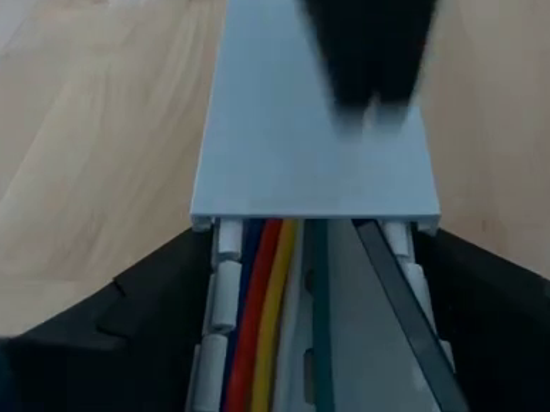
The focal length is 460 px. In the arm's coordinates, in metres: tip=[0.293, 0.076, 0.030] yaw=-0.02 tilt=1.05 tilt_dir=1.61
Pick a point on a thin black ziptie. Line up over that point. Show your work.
Thin black ziptie: pixel (408, 307)
Going straight down, the gripper lands at: (317, 242)
Error right in the image: about 0.016 m
Error up in the image: about -0.022 m
Image right, in the arm's axes = (cos(yaw), sin(yaw)) = (cos(-0.02), sin(-0.02)) = (1.000, -0.020)
Image up, in the arm's axes = (-sin(yaw), cos(yaw)) = (0.020, 1.000)
Move = error right * image right + error up * image up = 0.016 * (1.000, -0.020) + (-0.022) * (0.020, 1.000) = (0.016, -0.022) m
Target = tip + move = (0.293, 0.076) + (0.016, -0.022) = (0.309, 0.054) m
Distance to move = sqrt(0.016^2 + (-0.022)^2) = 0.027 m
Lined up before moving (within 0.02 m)? 0.027 >= 0.02, so no
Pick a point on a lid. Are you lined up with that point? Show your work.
Lid: pixel (313, 115)
Going straight down, the gripper lands at: (317, 242)
Error right in the image: about 0.001 m
Error up in the image: about 0.022 m
Image right, in the arm's axes = (cos(yaw), sin(yaw)) = (cos(-0.02), sin(-0.02)) = (1.000, -0.020)
Image up, in the arm's axes = (-sin(yaw), cos(yaw)) = (0.020, 1.000)
Move = error right * image right + error up * image up = 0.001 * (1.000, -0.020) + 0.022 * (0.020, 1.000) = (0.001, 0.022) m
Target = tip + move = (0.293, 0.076) + (0.001, 0.022) = (0.294, 0.098) m
Distance to move = sqrt(0.001^2 + 0.022^2) = 0.022 m
Lined up (within 0.02 m)? 0.022 >= 0.02, so no
